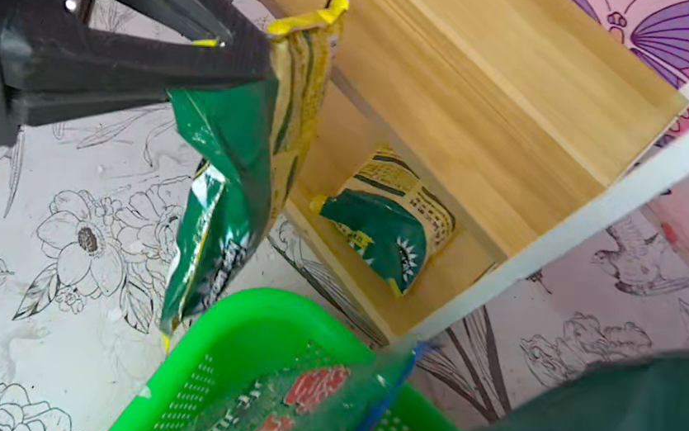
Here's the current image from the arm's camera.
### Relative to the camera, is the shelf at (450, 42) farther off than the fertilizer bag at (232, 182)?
yes

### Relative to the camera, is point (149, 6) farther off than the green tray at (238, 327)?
no

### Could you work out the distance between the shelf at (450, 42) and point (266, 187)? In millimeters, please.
234 millimeters

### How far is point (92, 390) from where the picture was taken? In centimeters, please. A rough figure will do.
41 centimeters

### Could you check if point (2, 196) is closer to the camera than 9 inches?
no

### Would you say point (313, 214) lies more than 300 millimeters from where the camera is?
yes

